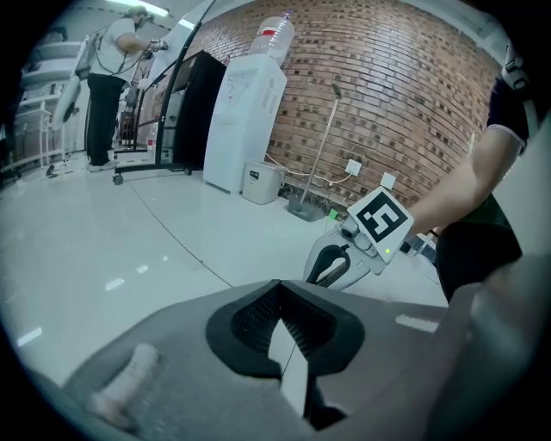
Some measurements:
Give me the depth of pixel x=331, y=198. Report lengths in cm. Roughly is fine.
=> roughly 89 cm
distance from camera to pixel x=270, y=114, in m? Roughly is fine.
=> roughly 0.70 m
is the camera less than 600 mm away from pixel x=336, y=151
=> nope
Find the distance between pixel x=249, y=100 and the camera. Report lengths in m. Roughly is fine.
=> roughly 0.53 m
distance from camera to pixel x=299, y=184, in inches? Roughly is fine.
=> roughly 37 in
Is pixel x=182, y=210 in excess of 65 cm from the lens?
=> nope
